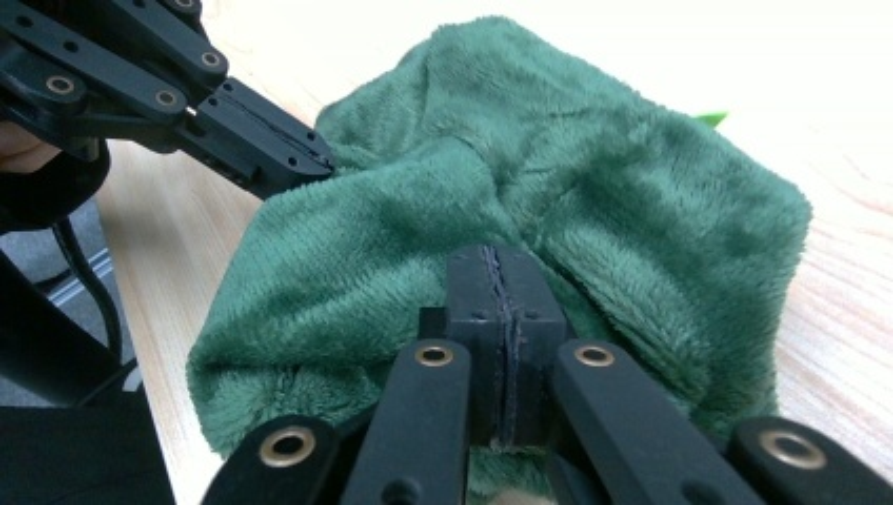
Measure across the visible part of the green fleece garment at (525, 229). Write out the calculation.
Actual size ≈ 12.6 cm
Edge pixels: (242, 240), (810, 218)
Size in the image = sqrt((810 - 242)^2 + (240 - 218)^2) = 568 px
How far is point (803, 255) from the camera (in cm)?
14.5
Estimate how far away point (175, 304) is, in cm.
20.2
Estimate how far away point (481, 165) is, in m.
0.129
